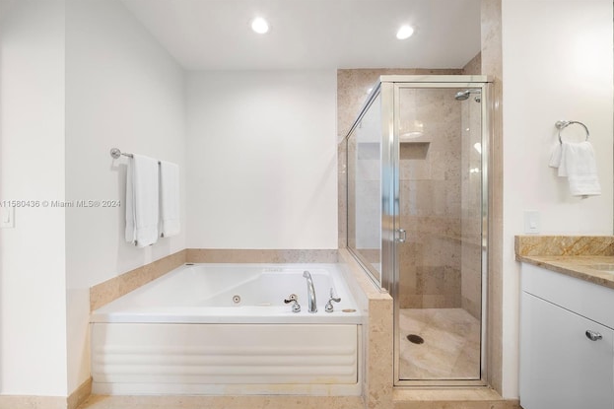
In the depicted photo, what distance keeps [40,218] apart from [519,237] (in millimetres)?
2463

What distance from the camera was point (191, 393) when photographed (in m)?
1.43

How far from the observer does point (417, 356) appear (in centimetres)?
154

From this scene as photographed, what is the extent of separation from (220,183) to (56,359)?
1.62 m

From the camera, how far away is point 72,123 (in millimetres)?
1333

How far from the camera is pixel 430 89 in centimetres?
144

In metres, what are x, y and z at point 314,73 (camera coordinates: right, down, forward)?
(0.08, -1.29, 2.46)

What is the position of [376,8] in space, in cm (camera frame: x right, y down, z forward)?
(47, -131, 167)

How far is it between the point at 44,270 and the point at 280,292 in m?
1.56

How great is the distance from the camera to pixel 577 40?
1287mm

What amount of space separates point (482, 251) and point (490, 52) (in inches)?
43.9

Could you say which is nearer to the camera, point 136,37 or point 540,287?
point 540,287

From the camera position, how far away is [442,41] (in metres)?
2.01

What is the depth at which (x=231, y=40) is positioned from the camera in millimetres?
2015

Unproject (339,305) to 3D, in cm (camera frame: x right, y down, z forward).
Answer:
(20, 63, 157)

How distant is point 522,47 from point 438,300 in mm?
1611

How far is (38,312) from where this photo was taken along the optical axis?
4.29 feet

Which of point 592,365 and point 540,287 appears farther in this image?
point 540,287

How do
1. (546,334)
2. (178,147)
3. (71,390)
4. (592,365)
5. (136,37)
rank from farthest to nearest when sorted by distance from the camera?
(178,147) → (136,37) → (71,390) → (546,334) → (592,365)

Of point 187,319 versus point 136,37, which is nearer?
point 187,319

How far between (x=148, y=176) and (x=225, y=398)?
149 cm

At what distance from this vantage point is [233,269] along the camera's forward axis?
2.41m

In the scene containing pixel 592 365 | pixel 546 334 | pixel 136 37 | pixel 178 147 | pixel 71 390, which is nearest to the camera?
pixel 592 365
